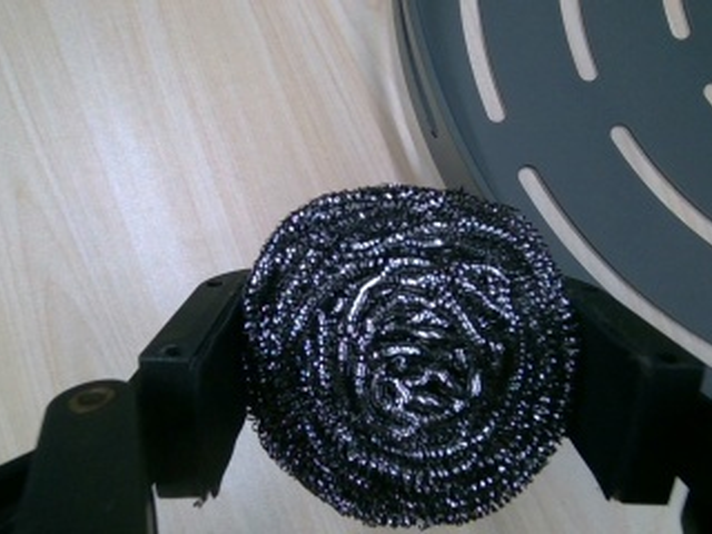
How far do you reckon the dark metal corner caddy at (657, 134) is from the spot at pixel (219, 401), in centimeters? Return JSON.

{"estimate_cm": 19.9}

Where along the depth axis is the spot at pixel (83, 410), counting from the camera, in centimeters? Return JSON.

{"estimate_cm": 6.1}

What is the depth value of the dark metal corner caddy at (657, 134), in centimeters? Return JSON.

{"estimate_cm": 19.3}

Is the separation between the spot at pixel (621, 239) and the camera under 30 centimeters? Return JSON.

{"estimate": true}

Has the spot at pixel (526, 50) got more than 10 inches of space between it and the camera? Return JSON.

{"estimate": false}

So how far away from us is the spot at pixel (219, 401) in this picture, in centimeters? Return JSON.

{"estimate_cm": 7.1}

